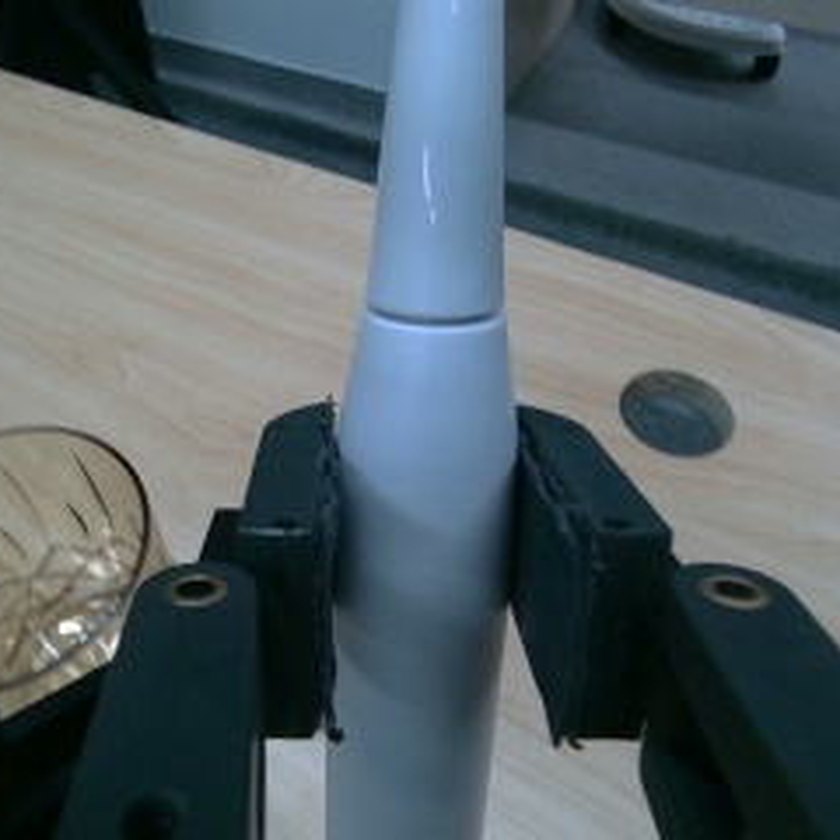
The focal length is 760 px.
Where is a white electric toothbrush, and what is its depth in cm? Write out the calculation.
Location: (425, 400)
Endpoints: (337, 417), (516, 423)
Size in pixels = √((516 - 337)² + (423 - 417)²) = 179 px
Physical size ≈ 2.1 cm
Depth = focal length × physical size / size in pixels = 760 × 2.1 / 179 = 8.9 cm
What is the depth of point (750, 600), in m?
0.07
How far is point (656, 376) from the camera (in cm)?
35.1
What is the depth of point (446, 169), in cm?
8.1
